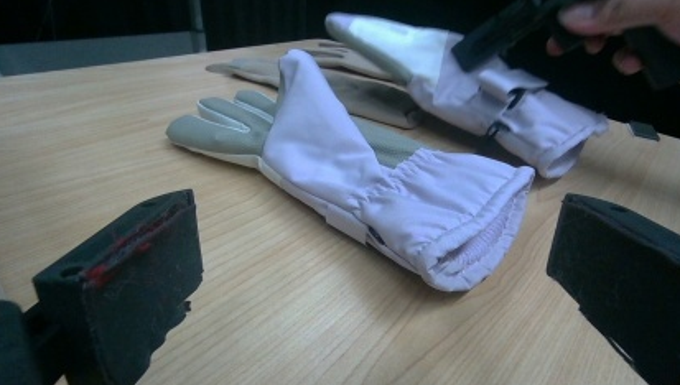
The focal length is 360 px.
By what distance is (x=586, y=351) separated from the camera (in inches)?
5.85

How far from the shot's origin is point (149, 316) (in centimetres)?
7.0

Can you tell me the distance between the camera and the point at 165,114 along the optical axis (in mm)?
323

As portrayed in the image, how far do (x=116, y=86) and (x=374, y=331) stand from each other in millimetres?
376

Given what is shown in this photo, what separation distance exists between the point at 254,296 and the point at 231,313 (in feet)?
0.040

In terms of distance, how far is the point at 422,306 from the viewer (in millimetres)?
162

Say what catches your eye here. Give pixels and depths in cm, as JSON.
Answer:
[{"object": "white-backed glove", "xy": [453, 69], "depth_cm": 29.4}]

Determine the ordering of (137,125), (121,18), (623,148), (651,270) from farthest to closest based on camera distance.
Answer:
(121,18)
(623,148)
(137,125)
(651,270)

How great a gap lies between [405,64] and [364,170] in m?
0.153

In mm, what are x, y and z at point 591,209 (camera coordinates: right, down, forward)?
(54, 4, 76)

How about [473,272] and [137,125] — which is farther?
[137,125]

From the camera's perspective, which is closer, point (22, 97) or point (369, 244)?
point (369, 244)

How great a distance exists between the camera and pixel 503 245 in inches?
7.19

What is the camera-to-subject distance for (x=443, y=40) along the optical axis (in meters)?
0.311

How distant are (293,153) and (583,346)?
0.564ft

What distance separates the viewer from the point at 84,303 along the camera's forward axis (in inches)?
2.15

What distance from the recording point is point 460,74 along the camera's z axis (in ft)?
0.953

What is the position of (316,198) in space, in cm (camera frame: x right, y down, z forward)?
(-1.3, 0.3, 20.2)
